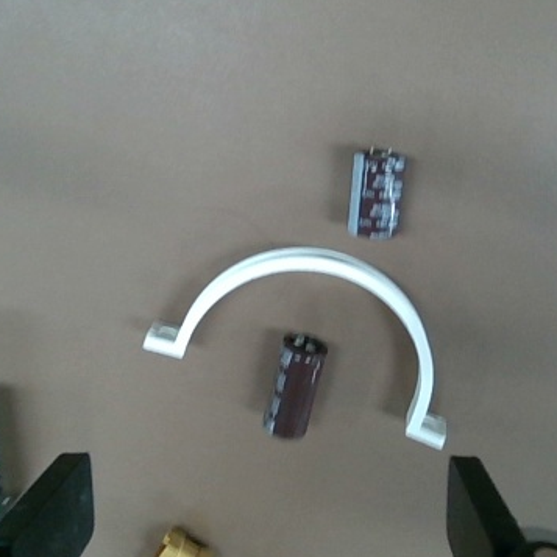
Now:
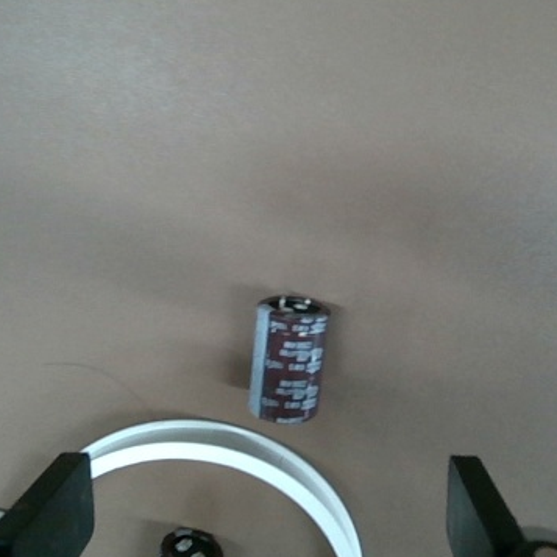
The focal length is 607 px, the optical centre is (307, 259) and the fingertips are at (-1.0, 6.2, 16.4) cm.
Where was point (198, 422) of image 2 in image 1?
[307, 248]
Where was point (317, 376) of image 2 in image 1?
[398, 203]
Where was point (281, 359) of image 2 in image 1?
[373, 189]
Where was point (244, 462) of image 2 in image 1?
[343, 272]
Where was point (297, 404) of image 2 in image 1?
[384, 224]
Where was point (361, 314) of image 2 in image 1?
[428, 164]
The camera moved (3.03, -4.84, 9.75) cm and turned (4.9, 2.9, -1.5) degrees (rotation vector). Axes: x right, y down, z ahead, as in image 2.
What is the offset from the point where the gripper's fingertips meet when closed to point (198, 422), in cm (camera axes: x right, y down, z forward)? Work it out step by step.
Same point in image 1: (307, 248)
Lens distortion: small
With the camera's turn undone = (307, 248) rotated by (-4.9, -2.9, 1.5) degrees = (276, 300)
Disparity in y = 300 - 422 = -122 px
Pixels from centre = 300 - 259 = 41 px
Depth = (focal length × move down - pixels from centre × move ahead) / disparity = (607 × (-4.84) - 41 × 9.75) / (-122) = (-2937.88 - 399.75) / (-122) = -3337.63 / (-122) = 27.4 cm
Right of the camera = (x - centre x) × depth / focal length = (198 - 307) × 27.4 / 607 = -4.9 cm
Down from the camera = (y - centre y) × depth / focal length = (422 - 259) × 27.4 / 607 = 7.4 cm
Offset = (right, down, depth) - fingertips = (-4.9, 7.4, 27.4) - (-1.0, 6.2, 16.4) = (-3.9, 1.2, 11.0) cm
Between the fingers? no
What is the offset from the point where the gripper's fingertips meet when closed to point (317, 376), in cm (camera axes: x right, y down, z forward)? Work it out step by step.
Same point in image 1: (398, 203)
Lens distortion: small
With the camera's turn undone = (398, 203) rotated by (-4.9, -2.9, 1.5) degrees = (367, 257)
Disparity in y = 257 - 376 = -119 px
Pixels from centre = 257 - 259 = -2 px
Depth = (focal length × move down - pixels from centre × move ahead) / disparity = (607 × (-4.84) - (-2) × 9.75) / (-119) = (-2937.88 - (-19.5)) / (-119) = -2918.38 / (-119) = 24.5 cm
Right of the camera = (x - centre x) × depth / focal length = (317 - 307) × 24.5 / 607 = 0.4 cm
Down from the camera = (y - centre y) × depth / focal length = (376 - 259) × 24.5 / 607 = 4.7 cm
Offset = (right, down, depth) - fingertips = (0.4, 4.7, 24.5) - (-1.0, 6.2, 16.4) = (1.4, -1.5, 8.1) cm
Between the fingers? no
